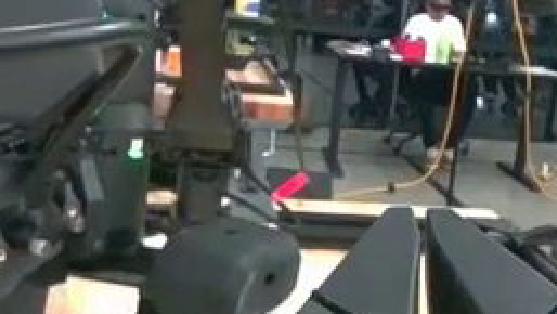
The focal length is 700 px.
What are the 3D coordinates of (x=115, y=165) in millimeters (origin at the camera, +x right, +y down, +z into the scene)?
(-67, 3, 308)

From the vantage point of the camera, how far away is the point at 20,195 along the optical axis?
0.26 metres

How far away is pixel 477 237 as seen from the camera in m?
0.09

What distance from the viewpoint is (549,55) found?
461.5 cm

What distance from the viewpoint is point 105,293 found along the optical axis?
62.7 centimetres

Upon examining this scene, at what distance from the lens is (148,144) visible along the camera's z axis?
337mm

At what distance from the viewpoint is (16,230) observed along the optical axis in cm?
26.3

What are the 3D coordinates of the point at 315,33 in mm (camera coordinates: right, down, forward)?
(246, -792, 4468)

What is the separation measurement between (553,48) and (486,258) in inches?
194.79

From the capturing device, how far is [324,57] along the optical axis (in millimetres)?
4197

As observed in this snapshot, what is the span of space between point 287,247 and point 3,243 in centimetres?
11.8

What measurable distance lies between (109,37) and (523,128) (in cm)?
425.1

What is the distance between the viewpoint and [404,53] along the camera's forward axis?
3634 millimetres

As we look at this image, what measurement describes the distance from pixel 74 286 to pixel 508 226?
0.49 metres

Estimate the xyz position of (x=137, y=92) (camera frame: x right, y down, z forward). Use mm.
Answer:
(-60, -29, 313)

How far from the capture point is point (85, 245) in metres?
0.30
